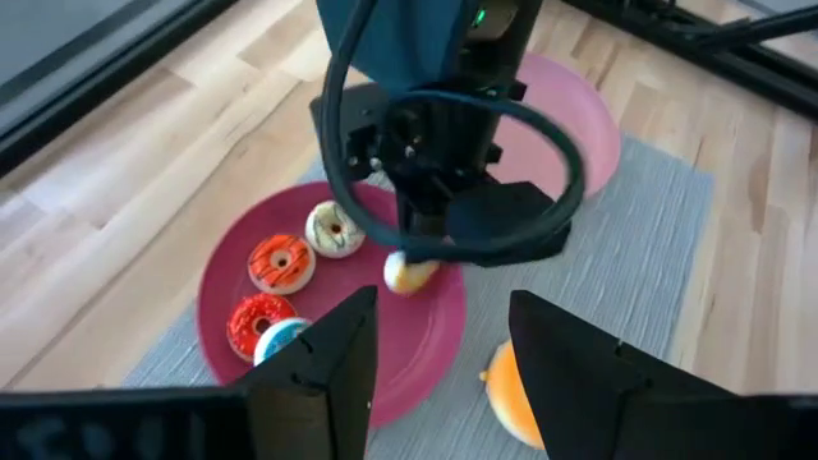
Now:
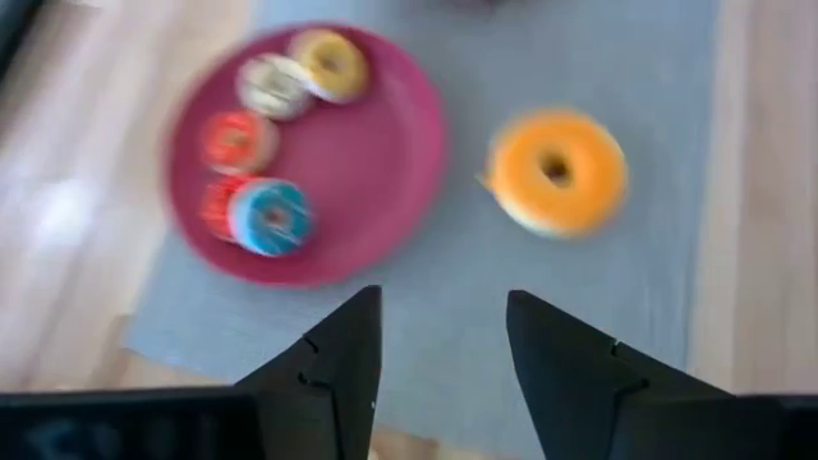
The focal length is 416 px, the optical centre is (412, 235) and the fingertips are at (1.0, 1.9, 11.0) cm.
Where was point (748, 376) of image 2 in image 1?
out of view
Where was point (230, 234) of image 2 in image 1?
[249, 353]
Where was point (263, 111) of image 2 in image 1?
[314, 243]
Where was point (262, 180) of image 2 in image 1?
[289, 310]
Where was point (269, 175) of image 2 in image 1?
[295, 305]
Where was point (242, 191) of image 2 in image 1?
[272, 315]
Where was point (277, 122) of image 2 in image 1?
[318, 255]
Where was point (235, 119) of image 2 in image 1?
[287, 242]
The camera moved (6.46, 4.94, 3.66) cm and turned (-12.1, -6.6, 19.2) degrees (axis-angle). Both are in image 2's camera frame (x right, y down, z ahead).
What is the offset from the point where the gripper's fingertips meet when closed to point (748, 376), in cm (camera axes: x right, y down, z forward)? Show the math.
Match in image 1: out of view, so can't triangulate
Depth ≈ 26.0 cm
Right of the camera ≈ 21.3 cm
Down from the camera ≈ 9.0 cm
Offset = (right, down, depth) − fingertips = (21.3, 9.0, 26.0) − (1.0, 1.9, 11.0) = (20.3, 7.1, 15.0) cm
Between the fingers? no
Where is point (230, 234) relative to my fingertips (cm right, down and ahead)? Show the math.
Match in image 1: (249, 353)
Lens distortion: small
Without the rotation = (249, 353) rotated by (12.1, 6.6, -19.2) degrees = (337, 297)
Shift in x = 337 − 230 = 107 px
Pixels from centre = 337 − 412 = -75 px
Depth = (focal length × move right − pixels from centre × move ahead) / shift = (416 × 6.46 − (-75) × 3.66) / 107 = (2687.36 − (-274.5)) / 107 = 2961.86 / 107 = 27.7 cm
Right of the camera = (x − centre x) × depth / focal length = (230 − 412) × 27.7 / 416 = -12.1 cm
Down from the camera = (y − centre y) × depth / focal length = (234 − 235) × 27.7 / 416 = -0.1 cm
Offset = (right, down, depth) − fingertips = (-12.1, -0.1, 27.7) − (1.0, 1.9, 11.0) = (-13.1, -2.0, 16.7) cm
Between the fingers? no
